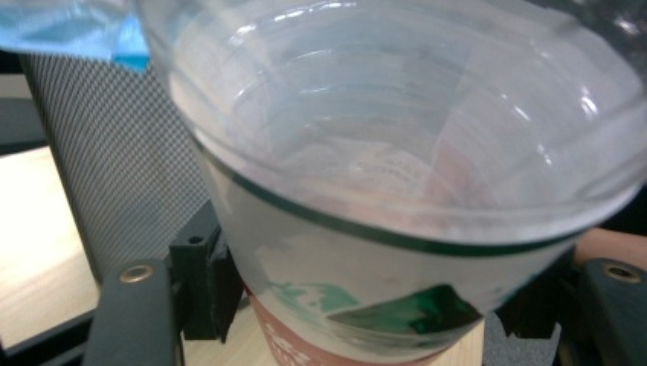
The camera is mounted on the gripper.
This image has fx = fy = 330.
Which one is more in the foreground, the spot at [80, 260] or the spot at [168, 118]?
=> the spot at [168, 118]
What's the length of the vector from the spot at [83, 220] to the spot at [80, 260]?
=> 9.8 centimetres
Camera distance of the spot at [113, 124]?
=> 19.0 centimetres
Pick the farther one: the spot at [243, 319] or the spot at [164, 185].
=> the spot at [243, 319]
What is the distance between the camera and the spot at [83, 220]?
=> 24.5 centimetres
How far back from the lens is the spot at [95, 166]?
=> 20.9 centimetres
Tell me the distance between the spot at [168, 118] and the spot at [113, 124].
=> 3.4 centimetres
